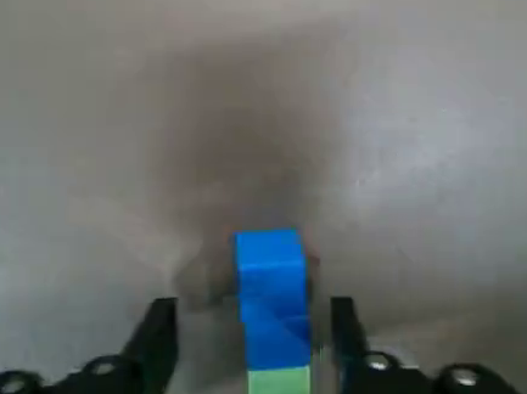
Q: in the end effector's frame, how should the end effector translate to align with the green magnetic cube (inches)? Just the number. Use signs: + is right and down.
0.3, 0.6
